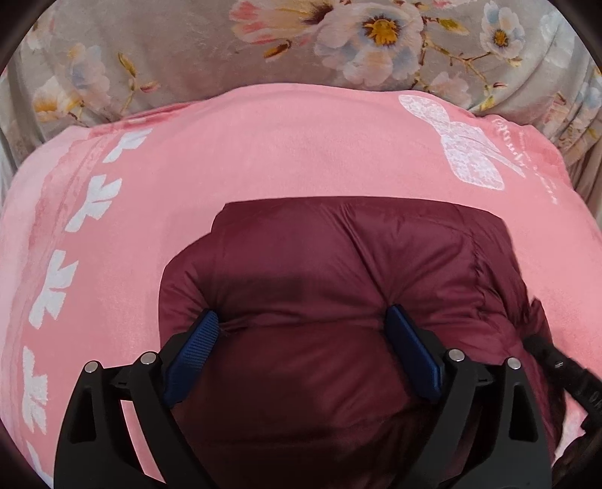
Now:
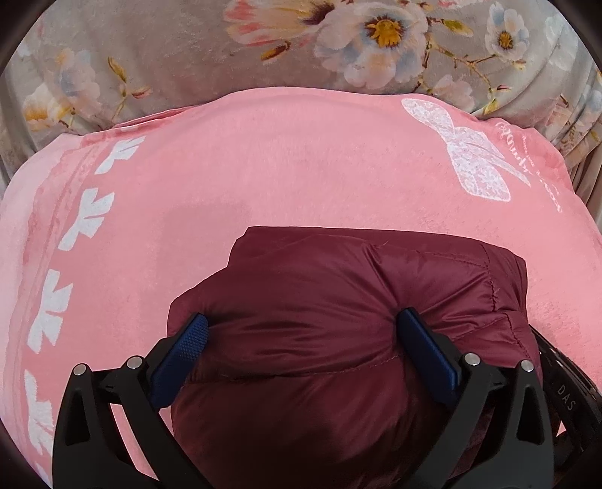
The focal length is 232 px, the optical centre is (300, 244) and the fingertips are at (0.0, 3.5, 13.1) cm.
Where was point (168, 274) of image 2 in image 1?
[170, 249]
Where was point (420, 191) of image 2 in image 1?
[416, 177]
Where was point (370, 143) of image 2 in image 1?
[369, 134]
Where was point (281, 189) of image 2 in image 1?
[283, 174]
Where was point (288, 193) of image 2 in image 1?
[288, 177]
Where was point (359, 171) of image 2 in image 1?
[360, 160]
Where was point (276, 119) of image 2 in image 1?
[278, 112]
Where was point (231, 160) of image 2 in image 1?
[235, 148]
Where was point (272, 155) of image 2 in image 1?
[275, 144]
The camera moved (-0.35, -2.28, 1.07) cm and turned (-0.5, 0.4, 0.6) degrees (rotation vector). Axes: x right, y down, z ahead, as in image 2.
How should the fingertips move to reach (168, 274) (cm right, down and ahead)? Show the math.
In image 1: (170, 249)
Lens distortion: too large to triangulate
Depth by eye ≈ 18.0 cm
Right of the camera ≈ -11.7 cm
Down from the camera ≈ 2.7 cm
Offset = (right, down, depth) − fingertips = (-11.7, 2.7, 18.0) − (0.0, 3.5, 13.1) = (-11.7, -0.8, 4.9) cm
Between the fingers? no
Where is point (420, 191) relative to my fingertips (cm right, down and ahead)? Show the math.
In image 1: (416, 177)
Lens distortion: too large to triangulate
Depth by eye ≈ 22.3 cm
Right of the camera ≈ 13.0 cm
Down from the camera ≈ -5.7 cm
Offset = (right, down, depth) − fingertips = (13.0, -5.7, 22.3) − (0.0, 3.5, 13.1) = (13.0, -9.2, 9.2) cm
Between the fingers? no
